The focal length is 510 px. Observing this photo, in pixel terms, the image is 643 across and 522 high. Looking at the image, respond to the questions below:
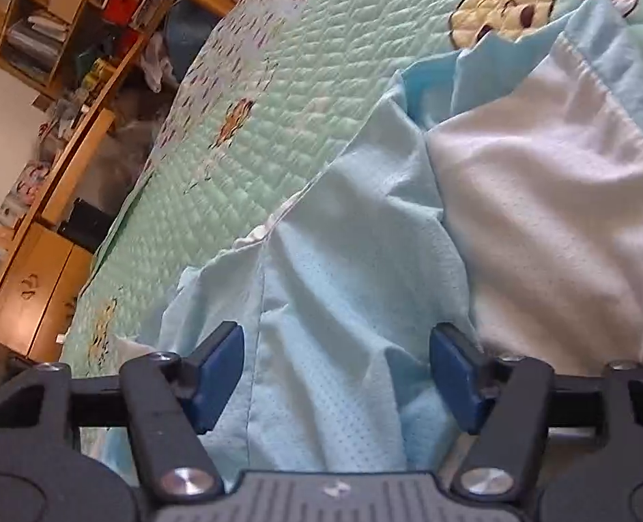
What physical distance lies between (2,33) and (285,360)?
8.406 ft

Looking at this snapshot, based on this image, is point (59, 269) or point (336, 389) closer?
point (336, 389)

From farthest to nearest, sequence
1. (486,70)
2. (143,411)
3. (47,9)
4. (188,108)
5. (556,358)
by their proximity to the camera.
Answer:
(47,9)
(188,108)
(486,70)
(556,358)
(143,411)

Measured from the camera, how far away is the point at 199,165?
1.978ft

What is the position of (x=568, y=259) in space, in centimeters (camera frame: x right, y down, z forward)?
(6.2, 0.1, 11.9)

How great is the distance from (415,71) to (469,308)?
0.129m

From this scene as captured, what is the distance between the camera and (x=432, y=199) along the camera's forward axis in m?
0.176

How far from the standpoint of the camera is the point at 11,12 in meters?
1.834

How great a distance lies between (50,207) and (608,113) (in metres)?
1.693

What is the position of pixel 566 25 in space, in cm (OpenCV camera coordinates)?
(9.0, -8.5, 15.8)

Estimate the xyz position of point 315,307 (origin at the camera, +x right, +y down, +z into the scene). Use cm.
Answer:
(-0.2, 1.6, 17.4)

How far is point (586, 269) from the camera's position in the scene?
0.110 metres

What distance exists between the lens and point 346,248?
0.189m

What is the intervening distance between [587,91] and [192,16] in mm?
2117

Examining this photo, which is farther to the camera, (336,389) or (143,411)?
(336,389)

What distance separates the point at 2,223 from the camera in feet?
6.018

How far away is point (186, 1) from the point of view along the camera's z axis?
186.6 cm

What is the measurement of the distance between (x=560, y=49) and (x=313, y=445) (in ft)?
0.506

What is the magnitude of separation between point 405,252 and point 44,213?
5.290 feet

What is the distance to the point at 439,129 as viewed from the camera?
192 millimetres

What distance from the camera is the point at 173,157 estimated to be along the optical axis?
794mm

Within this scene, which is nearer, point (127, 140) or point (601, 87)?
point (601, 87)

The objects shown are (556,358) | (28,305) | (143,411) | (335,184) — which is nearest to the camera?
(143,411)
